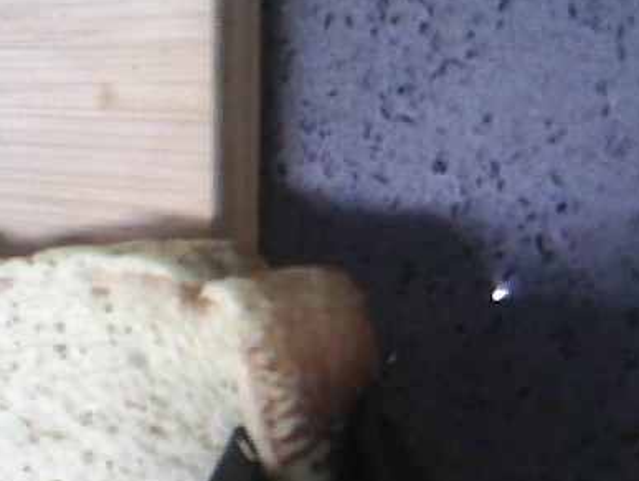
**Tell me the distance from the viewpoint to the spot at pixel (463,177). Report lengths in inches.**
5.4 in.

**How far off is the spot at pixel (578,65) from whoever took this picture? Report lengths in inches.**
5.1 in.

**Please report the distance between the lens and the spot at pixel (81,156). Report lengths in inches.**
5.8 in.

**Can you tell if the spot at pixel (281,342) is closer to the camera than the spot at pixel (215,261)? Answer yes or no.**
Yes.

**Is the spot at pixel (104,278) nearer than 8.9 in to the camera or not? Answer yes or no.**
Yes.

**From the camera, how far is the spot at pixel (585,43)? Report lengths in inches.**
5.0 in.

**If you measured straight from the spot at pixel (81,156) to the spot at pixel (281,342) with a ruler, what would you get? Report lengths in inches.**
2.6 in.

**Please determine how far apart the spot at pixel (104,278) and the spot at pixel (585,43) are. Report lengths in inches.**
3.3 in.

